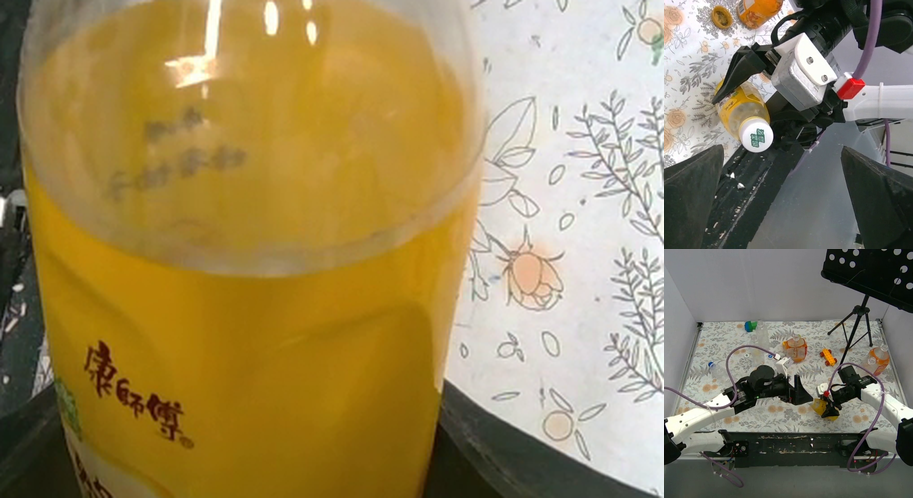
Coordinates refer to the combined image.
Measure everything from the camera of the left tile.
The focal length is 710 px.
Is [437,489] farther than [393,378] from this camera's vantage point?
Yes

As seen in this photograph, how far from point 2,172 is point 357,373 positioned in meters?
0.20

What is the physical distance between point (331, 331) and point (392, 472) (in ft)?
0.11

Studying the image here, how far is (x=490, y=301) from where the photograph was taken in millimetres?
230

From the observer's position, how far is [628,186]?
0.776 ft

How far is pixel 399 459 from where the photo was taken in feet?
0.31

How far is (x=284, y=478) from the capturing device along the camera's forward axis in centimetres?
8.1

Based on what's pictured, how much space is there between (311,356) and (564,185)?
0.601 ft

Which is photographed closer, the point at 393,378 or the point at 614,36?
the point at 393,378

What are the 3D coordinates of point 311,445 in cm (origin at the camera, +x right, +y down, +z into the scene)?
(-0.2, 2.2, 8.0)

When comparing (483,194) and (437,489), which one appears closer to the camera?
(437,489)

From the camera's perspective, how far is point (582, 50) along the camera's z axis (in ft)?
0.79

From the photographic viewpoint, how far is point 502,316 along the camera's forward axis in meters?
0.23

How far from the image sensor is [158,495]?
0.268 feet

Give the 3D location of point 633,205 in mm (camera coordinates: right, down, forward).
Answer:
(96, -14, 236)

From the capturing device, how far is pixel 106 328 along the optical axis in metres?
0.07

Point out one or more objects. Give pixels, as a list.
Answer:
- yellow bottle (253,289)

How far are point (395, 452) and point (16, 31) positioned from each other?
217 millimetres
